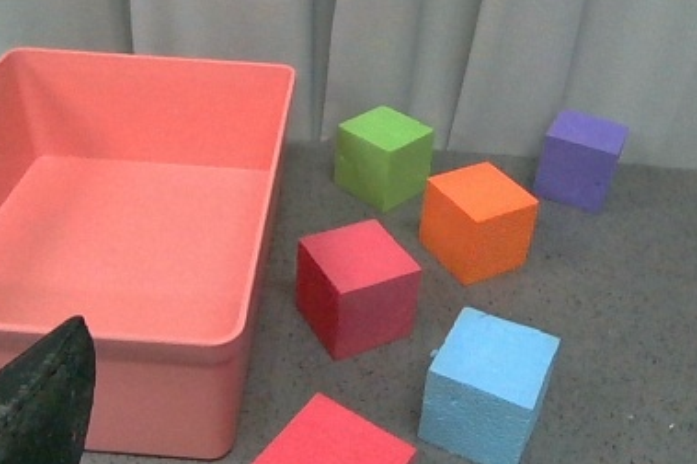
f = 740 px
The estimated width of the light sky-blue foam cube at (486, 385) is 59 millimetres.
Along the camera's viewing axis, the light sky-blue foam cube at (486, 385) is 388 millimetres out.
